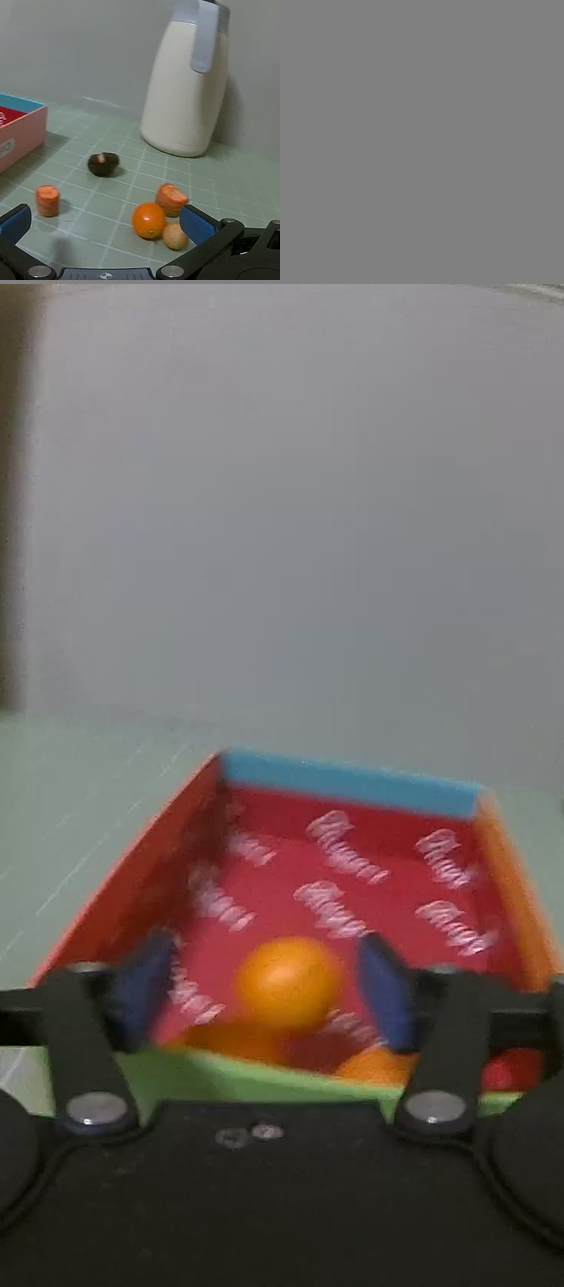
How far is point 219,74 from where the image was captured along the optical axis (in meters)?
0.32

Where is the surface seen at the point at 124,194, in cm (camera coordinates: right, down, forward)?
(-1.7, 6.1, 25.0)

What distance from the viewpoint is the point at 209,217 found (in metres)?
0.11

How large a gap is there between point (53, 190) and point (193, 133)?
0.777ft

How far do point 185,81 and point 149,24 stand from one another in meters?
0.21

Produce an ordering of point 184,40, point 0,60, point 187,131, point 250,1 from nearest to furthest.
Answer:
point 184,40
point 187,131
point 250,1
point 0,60

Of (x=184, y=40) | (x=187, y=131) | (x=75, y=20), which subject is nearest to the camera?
(x=184, y=40)

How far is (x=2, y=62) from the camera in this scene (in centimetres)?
53.9

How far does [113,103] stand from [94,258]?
40.7cm

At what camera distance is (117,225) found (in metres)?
0.20

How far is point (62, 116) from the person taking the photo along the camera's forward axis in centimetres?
42.8

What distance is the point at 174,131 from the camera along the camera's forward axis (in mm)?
353

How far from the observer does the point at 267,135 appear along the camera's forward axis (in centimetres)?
47.6

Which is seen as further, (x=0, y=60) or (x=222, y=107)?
(x=0, y=60)

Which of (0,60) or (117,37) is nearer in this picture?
(117,37)

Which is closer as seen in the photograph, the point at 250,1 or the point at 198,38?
the point at 198,38

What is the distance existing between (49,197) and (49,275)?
14.4 centimetres

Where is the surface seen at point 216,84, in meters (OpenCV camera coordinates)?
(0.120, -0.085, 0.329)

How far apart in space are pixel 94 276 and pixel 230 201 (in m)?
0.27

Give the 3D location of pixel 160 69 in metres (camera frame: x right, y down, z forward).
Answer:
(0.034, -0.111, 0.346)

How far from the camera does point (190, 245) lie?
19.7 centimetres

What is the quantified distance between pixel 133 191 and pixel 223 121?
0.32 metres

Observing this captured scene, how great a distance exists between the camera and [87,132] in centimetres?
38.2
